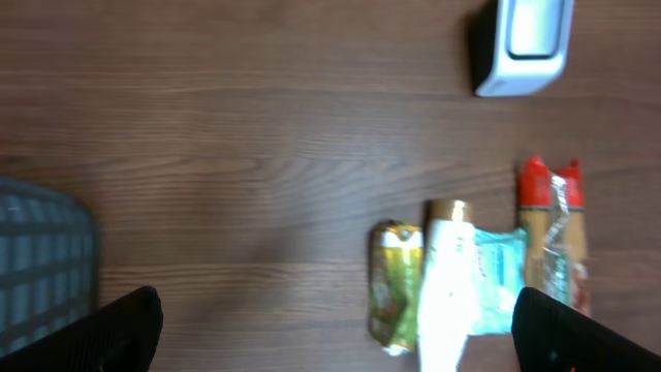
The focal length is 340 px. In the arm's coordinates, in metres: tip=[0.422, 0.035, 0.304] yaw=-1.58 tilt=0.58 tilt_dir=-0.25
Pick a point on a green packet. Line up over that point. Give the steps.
Green packet: at (396, 254)
Spot straight below the gripper: (290, 241)
Offset right in the picture ≈ 0.112 m
Offset up in the picture ≈ -0.011 m
Picture right, in the arm's axes = (cos(yaw), sin(yaw)) = (cos(-1.58), sin(-1.58)) = (-0.009, -1.000)
Picture up, in the arm's axes = (-sin(yaw), cos(yaw)) = (1.000, -0.009)
Move = offset right · picture right + offset up · picture up = 0.112 · (-0.009, -1.000) + (-0.011) · (1.000, -0.009) = (-0.012, -0.112) m
New position = tip + move = (0.422, 0.035) + (-0.012, -0.112) = (0.410, -0.077) m
Length of the move = √((-0.012)² + (-0.112)²) = 0.113 m
Already lined up (within 0.02 m)? 0.113 ≥ 0.02, so no
